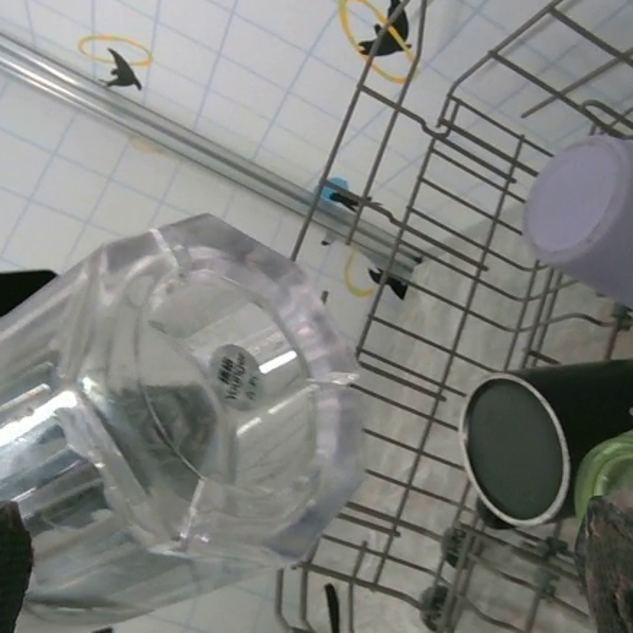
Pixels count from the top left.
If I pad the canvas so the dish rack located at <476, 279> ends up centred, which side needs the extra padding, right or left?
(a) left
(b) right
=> b
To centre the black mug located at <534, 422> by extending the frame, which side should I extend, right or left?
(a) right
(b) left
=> a
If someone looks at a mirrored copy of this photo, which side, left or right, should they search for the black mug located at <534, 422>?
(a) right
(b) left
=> b
